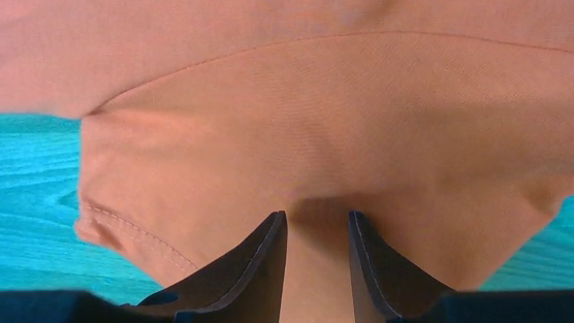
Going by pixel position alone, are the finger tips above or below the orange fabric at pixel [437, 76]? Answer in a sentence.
In the camera image, the finger tips are below the orange fabric at pixel [437, 76].
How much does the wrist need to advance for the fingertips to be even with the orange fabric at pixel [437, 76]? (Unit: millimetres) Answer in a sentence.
Depth-wise, along the approach, the orange fabric at pixel [437, 76] lies in front of the fingers by 20 millimetres.
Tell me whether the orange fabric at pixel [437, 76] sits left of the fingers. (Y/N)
N
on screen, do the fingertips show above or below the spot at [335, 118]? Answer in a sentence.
The fingertips appear below the spot at [335, 118] in the image.
